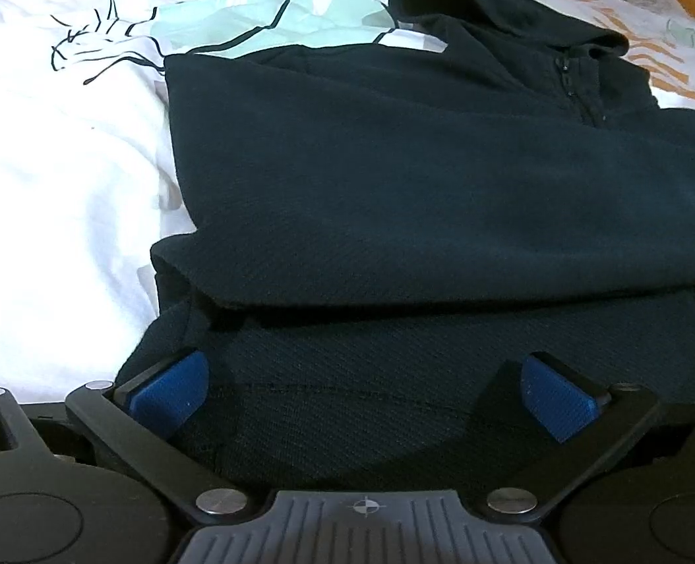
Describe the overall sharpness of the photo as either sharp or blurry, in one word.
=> Sharp
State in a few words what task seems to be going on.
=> Folding a dark garment
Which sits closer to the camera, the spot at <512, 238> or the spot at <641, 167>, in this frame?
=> The spot at <512, 238>.
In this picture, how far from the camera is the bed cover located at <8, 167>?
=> Depth: 18.2 centimetres.
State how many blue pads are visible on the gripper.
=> Two blue pads
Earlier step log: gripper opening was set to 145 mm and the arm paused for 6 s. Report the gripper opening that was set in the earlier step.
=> 145 mm
